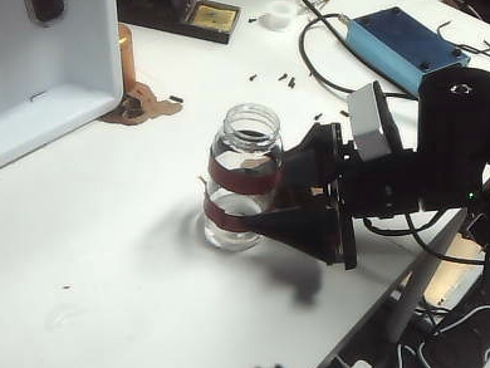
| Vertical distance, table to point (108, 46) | 3.1 in |
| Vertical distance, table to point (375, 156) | 4.7 in |
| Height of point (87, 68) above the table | 1.9 in |
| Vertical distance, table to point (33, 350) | 0.0 in |
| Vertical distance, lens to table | 16.4 in |
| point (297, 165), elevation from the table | 3.0 in |
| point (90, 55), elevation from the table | 2.6 in |
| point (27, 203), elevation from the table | 0.0 in |
